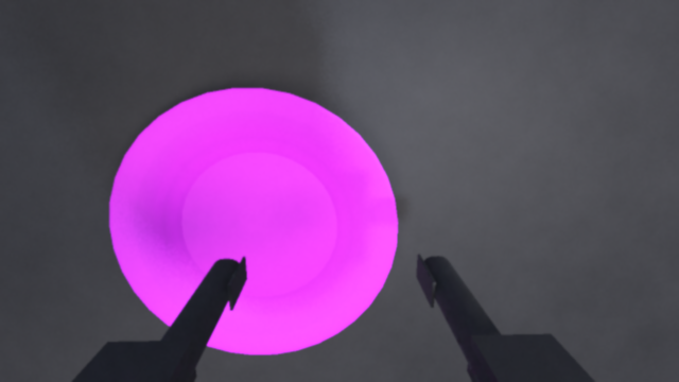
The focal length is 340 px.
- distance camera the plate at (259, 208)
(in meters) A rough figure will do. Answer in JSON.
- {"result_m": 0.26}
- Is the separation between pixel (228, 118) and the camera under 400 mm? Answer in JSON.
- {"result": true}
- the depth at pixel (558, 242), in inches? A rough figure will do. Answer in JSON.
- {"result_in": 11}
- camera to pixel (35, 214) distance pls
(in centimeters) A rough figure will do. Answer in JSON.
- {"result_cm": 26}
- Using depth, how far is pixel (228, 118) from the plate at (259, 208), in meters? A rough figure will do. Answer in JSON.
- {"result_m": 0.07}
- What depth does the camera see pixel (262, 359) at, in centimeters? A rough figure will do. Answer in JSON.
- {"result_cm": 30}
